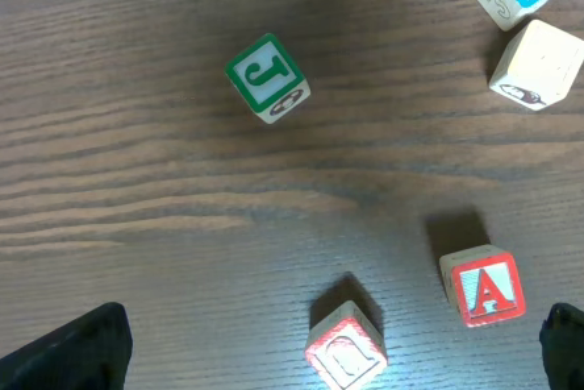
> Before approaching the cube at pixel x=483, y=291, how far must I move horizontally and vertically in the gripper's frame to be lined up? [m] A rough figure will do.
Right: 0.07 meters, down: 0.06 meters.
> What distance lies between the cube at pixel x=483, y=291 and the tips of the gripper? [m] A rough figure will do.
About 0.13 meters.
